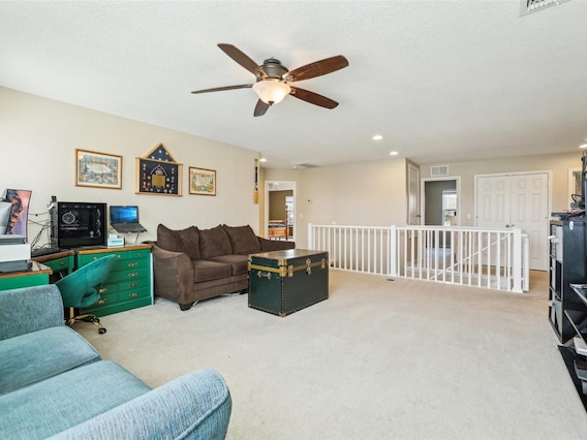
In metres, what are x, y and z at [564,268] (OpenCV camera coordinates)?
(2.35, 0.42, 2.73)

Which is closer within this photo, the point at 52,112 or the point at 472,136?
the point at 52,112

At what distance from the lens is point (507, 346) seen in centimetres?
265

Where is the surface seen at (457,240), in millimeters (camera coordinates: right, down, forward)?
(4143, 513, 7866)

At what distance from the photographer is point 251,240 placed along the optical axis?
5.16m

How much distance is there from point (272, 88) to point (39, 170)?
2.80 m

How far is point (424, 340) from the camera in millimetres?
2746

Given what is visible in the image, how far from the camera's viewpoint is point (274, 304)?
3.39 meters

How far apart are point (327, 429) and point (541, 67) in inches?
129

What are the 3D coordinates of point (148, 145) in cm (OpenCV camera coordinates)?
(-207, -106, 417)

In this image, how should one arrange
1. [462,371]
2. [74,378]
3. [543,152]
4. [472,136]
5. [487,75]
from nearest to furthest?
[74,378] < [462,371] < [487,75] < [472,136] < [543,152]

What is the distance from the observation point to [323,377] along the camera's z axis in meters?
2.10

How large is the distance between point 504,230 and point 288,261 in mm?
3356

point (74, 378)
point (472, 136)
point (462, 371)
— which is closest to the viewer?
point (74, 378)

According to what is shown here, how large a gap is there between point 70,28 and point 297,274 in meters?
2.96

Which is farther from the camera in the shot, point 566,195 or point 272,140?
point 566,195

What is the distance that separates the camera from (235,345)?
8.45 feet

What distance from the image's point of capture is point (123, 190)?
3919 millimetres

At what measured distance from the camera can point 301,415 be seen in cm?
170

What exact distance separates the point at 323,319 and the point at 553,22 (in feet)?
9.80

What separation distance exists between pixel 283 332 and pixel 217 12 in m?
2.63

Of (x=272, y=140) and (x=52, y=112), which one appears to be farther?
(x=272, y=140)

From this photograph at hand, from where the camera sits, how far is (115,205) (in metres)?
3.84
